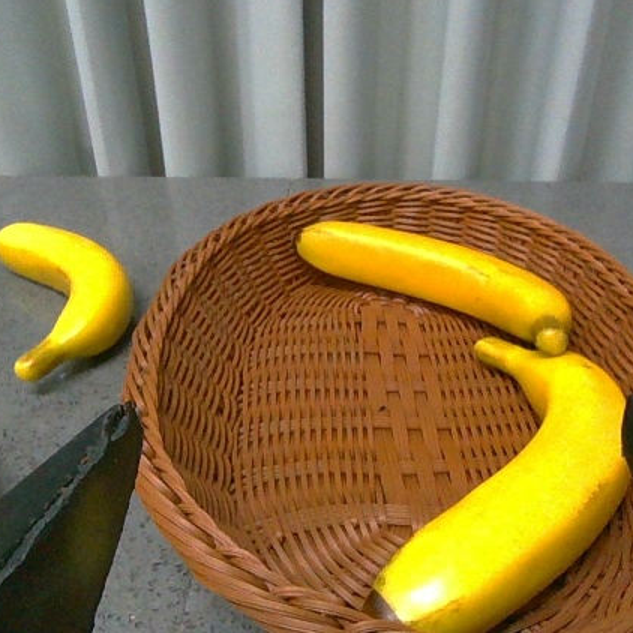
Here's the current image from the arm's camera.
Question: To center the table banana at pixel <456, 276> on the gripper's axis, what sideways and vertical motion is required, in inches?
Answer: right 3.0, then down 4.4

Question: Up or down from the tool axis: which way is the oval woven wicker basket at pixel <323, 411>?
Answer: down

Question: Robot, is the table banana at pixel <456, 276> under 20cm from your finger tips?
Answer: nope

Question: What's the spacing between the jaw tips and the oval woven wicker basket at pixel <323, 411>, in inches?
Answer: 8.5

